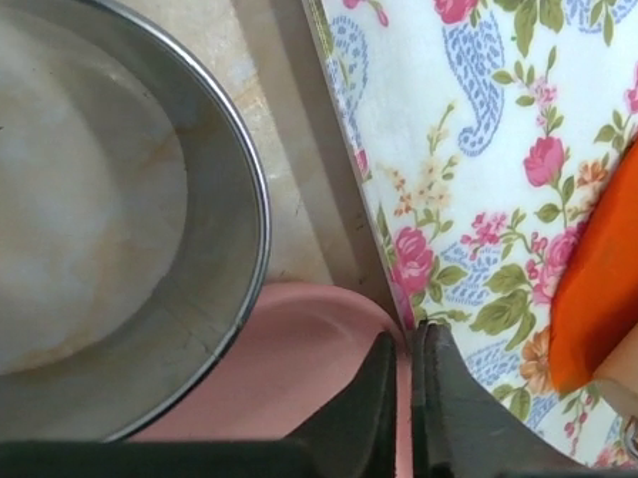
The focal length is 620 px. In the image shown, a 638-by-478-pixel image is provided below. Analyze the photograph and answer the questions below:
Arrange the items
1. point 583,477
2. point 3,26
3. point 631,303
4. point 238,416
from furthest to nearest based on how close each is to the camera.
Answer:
point 631,303 > point 238,416 > point 3,26 > point 583,477

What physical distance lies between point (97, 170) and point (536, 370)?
0.463 feet

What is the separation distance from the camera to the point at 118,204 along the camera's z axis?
12.3cm

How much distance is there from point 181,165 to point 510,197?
3.52 inches

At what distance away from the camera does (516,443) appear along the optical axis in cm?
7.8

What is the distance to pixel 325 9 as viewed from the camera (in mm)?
132

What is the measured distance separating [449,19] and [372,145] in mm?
36

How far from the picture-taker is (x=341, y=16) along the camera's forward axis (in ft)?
0.44

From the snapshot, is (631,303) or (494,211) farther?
(631,303)

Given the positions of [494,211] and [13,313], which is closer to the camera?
[13,313]

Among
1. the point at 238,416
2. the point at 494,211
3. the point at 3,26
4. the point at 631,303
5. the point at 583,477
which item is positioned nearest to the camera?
the point at 583,477

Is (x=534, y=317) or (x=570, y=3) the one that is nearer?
(x=570, y=3)

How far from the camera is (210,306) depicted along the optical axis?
12.2 centimetres

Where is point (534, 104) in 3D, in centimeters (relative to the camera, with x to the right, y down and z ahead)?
(5.9, -3.7, 16.3)

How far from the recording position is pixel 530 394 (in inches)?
7.51

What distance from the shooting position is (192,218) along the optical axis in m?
0.13

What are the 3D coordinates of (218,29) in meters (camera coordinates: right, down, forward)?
(-0.019, -0.041, 0.125)

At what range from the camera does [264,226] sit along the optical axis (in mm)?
121

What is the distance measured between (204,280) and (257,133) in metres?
0.03

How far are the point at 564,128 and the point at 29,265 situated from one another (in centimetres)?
13.8

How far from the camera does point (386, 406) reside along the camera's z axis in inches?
3.75

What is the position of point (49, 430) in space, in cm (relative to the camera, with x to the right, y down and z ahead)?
(-4.6, 3.3, 11.2)
